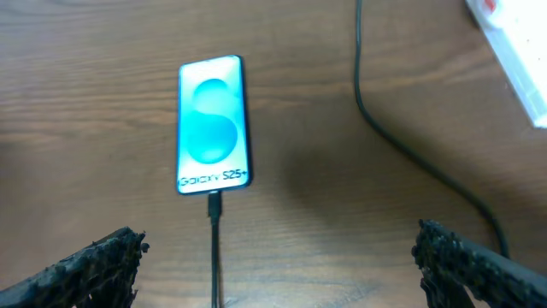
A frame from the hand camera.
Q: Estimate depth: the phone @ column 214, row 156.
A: It's roughly 27.8 cm from the lens.
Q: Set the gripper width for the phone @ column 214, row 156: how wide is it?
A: I'd say 7.6 cm.
